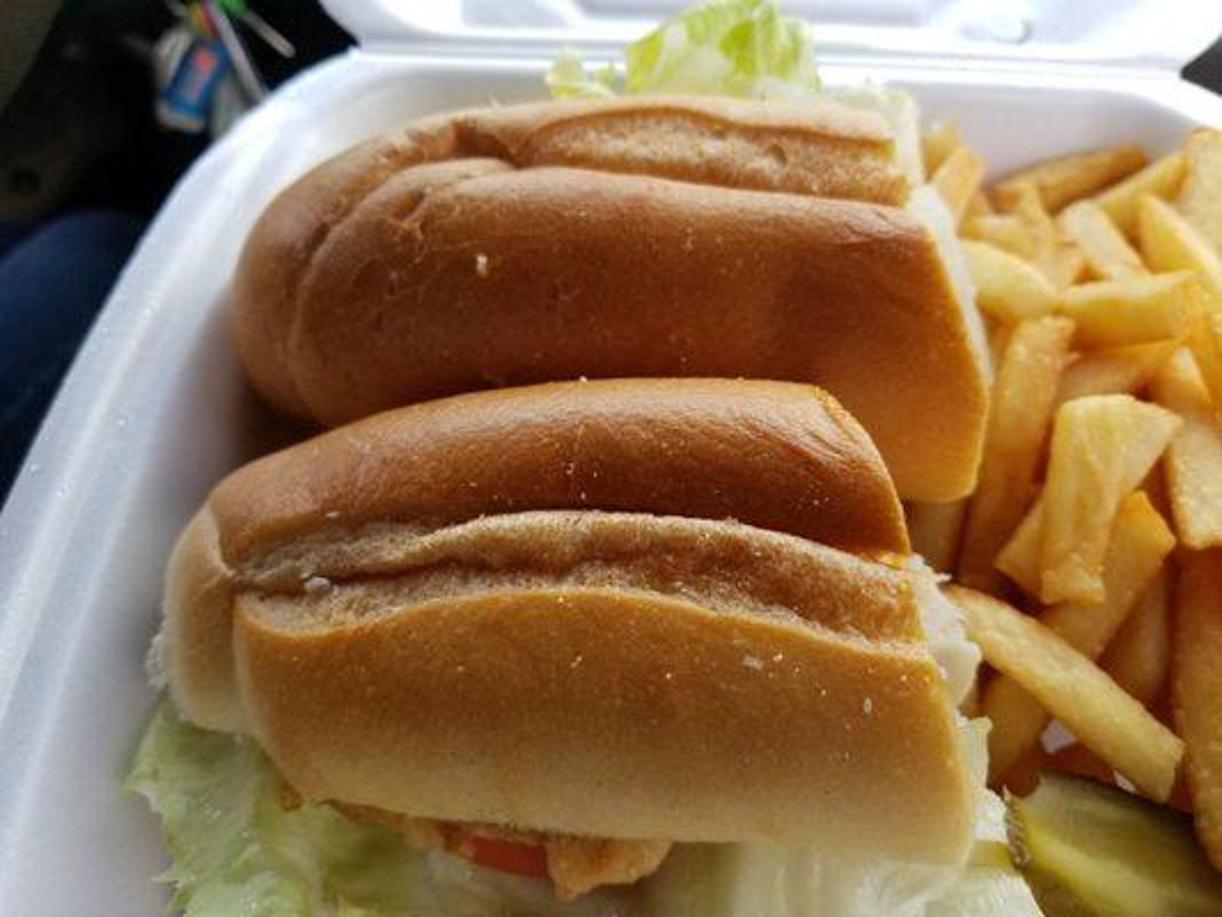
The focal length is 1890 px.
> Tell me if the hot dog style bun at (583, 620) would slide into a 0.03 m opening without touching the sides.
No
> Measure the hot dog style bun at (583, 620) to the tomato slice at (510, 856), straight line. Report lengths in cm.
~4.7 cm
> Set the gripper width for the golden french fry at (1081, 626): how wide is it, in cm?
~1.2 cm
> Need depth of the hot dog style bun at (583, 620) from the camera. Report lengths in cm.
~27.5 cm
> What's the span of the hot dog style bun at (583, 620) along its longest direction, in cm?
~11.8 cm
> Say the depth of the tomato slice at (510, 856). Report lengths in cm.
~29.8 cm
